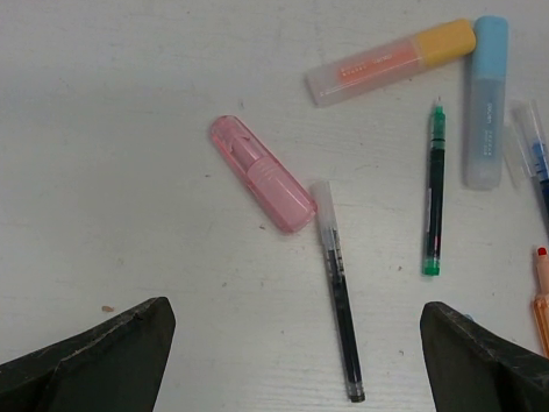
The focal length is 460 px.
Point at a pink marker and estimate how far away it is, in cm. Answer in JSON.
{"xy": [279, 193], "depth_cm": 28.1}
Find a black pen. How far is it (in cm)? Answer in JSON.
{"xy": [321, 190], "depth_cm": 29.7}
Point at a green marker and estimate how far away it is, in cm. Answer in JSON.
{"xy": [434, 193], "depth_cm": 30.5}
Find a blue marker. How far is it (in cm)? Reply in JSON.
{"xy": [525, 114], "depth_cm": 32.6}
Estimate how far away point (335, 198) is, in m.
0.302
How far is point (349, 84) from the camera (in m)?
0.298
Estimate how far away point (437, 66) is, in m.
0.319
